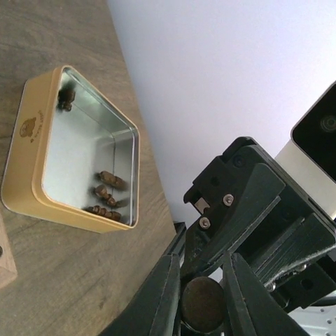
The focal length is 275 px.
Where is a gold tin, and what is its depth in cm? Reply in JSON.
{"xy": [22, 148], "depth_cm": 30.0}
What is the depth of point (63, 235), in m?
0.35
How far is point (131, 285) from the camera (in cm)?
47.3
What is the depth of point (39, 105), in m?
0.32
